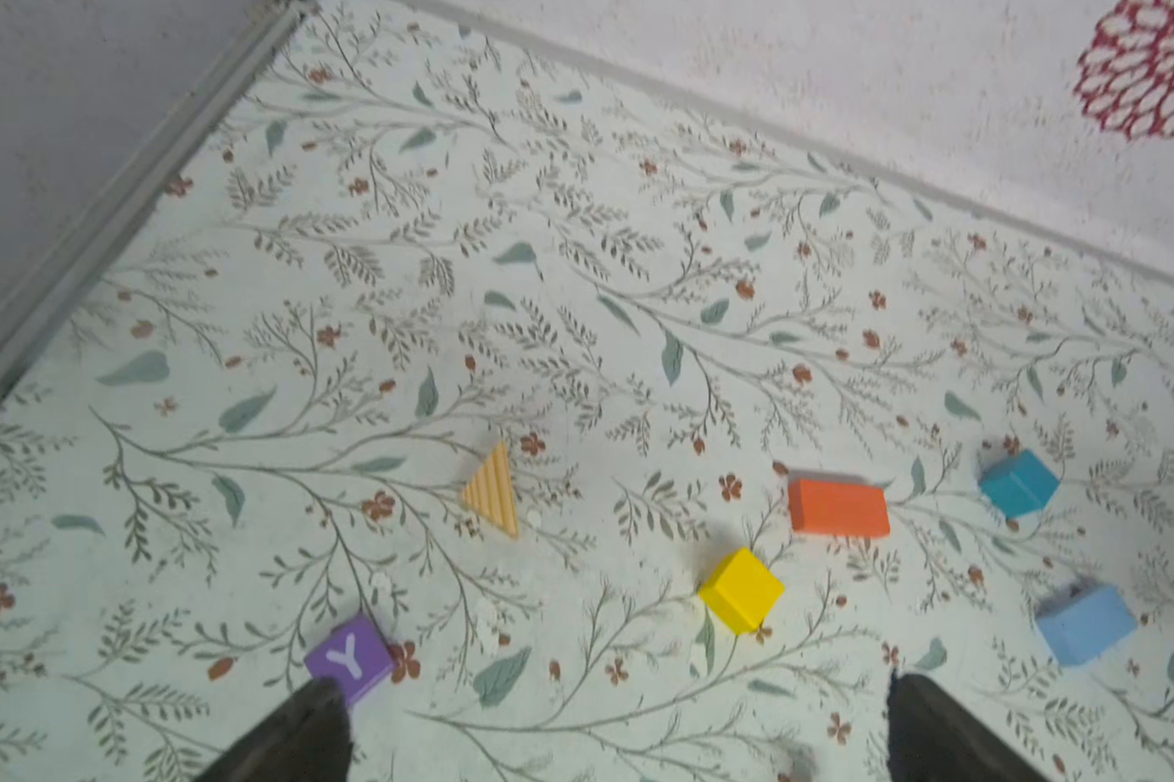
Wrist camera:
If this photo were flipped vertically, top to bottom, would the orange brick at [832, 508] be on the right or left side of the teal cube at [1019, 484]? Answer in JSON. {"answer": "left"}
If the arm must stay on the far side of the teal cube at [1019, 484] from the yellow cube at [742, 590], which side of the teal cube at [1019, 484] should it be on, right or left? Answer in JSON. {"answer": "right"}
